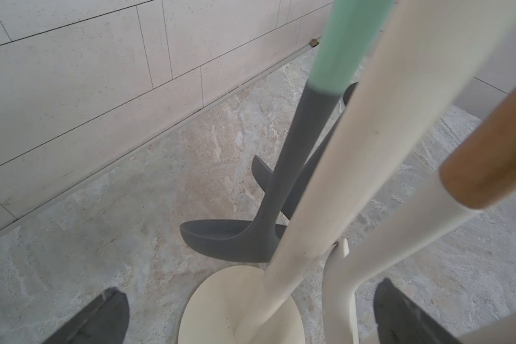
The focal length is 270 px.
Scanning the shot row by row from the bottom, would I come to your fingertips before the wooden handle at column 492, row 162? Yes.
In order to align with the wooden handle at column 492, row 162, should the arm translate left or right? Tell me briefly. My answer: right.
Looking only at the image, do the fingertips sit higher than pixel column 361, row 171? No.
